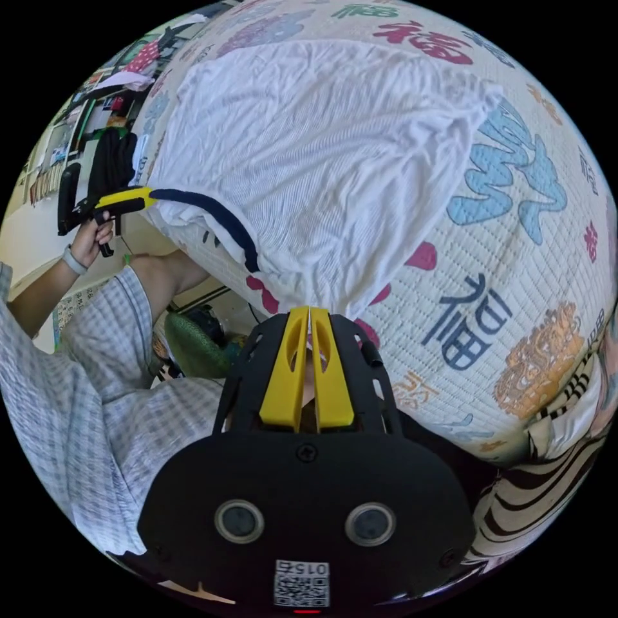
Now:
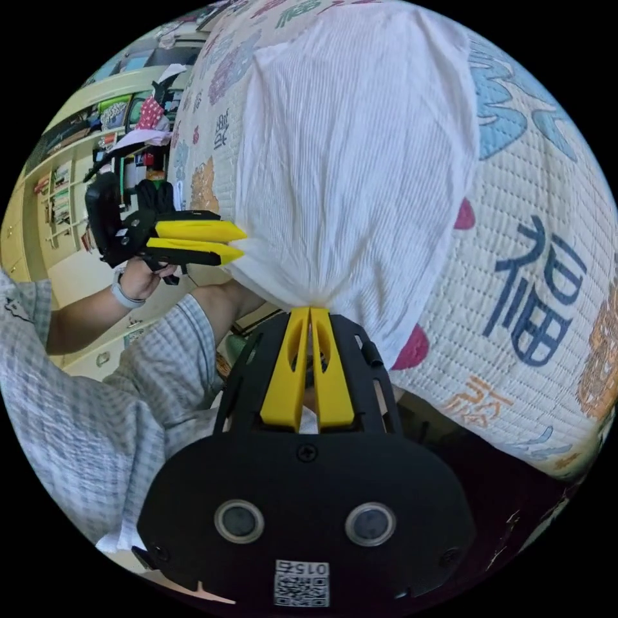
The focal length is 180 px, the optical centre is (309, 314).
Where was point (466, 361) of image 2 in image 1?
[406, 360]
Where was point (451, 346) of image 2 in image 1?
[396, 348]
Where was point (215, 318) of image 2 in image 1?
[155, 294]
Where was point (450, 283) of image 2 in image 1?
[405, 305]
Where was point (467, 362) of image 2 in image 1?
[406, 360]
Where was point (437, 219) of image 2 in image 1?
[408, 257]
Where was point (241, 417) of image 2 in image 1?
on the gripper
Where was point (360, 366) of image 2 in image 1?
on the gripper
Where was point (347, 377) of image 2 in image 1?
on the gripper
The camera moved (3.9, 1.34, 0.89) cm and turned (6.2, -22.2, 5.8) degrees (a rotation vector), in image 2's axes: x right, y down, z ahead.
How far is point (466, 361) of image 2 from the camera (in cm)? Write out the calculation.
Match in image 1: (406, 360)
Lens distortion: too large to triangulate
Estimated depth ≈ 9.2 cm
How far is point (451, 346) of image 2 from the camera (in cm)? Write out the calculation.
Match in image 1: (396, 348)
Lens distortion: too large to triangulate
Estimated depth ≈ 9.8 cm
